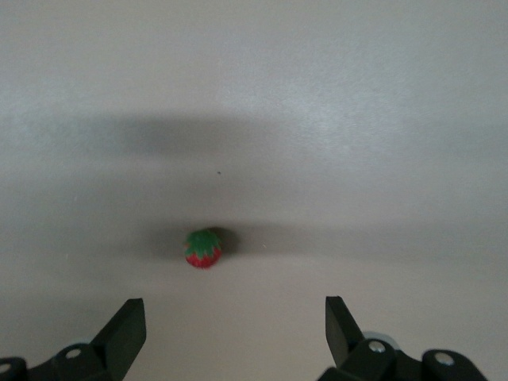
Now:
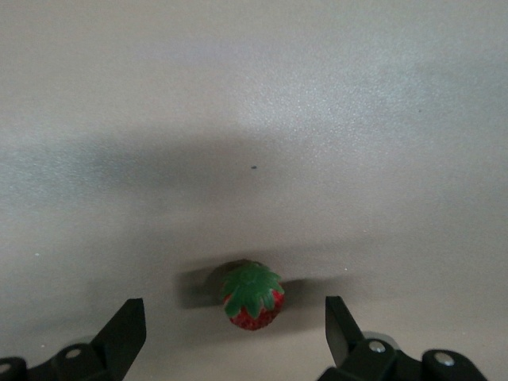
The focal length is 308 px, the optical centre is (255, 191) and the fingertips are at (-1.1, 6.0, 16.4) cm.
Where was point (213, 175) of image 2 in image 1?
[195, 154]
